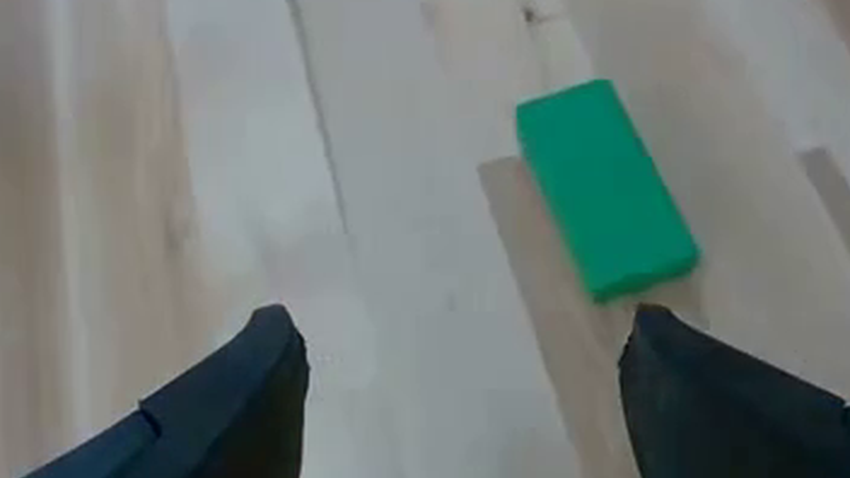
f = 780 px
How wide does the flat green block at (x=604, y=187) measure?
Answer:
0.032 meters
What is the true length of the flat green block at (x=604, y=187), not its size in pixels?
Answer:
0.063 meters
